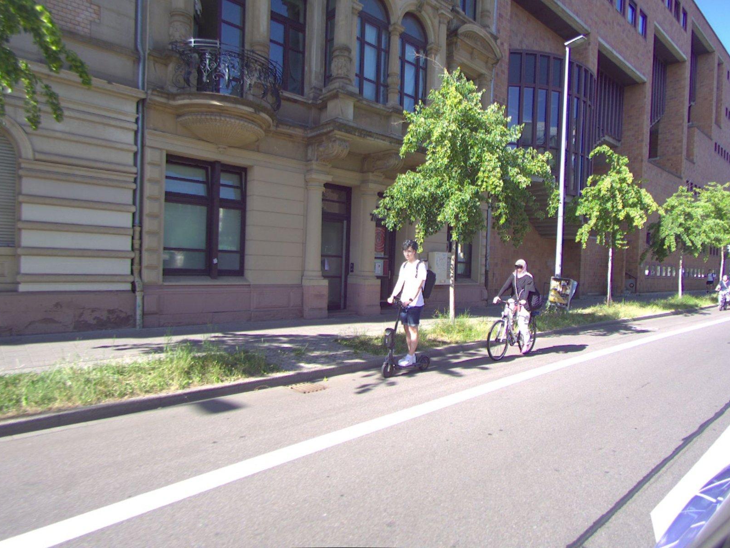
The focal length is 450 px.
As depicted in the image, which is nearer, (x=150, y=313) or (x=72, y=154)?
(x=72, y=154)

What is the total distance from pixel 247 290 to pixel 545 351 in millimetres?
6492

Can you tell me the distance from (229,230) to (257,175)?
1.41 m

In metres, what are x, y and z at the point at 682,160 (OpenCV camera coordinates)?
(23.38, -8.08, 34.34)

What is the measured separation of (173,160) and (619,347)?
10214mm

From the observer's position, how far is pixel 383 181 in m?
13.1

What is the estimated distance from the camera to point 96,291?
8.38m

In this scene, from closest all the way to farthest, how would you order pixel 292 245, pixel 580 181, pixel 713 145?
pixel 292 245 → pixel 580 181 → pixel 713 145

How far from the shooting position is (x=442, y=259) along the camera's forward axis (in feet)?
47.9

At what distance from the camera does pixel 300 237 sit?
1127 cm

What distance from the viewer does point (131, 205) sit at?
872 centimetres

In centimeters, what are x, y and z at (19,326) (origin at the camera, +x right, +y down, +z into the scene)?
(-590, 87, 752)

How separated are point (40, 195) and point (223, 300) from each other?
3.89 m

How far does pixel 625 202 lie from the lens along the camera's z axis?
16.9 metres

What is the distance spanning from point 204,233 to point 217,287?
1.30 m

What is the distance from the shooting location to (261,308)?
34.5 feet

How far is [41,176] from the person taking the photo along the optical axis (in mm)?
7729

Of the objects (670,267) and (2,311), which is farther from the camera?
(670,267)

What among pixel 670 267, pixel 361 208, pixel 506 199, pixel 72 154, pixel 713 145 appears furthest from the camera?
pixel 713 145

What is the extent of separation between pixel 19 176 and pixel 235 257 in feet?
14.3

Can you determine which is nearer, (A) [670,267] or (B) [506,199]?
(B) [506,199]

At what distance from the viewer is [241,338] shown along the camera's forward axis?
844 cm

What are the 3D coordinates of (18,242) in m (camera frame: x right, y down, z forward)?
(-6.11, -0.53, 7.73)
